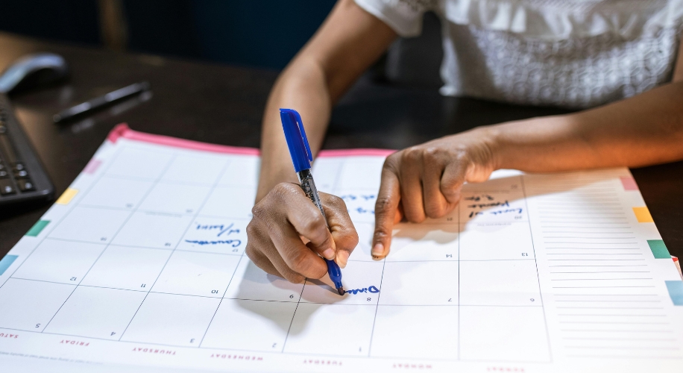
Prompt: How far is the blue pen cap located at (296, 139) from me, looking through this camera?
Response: 63.8 centimetres.

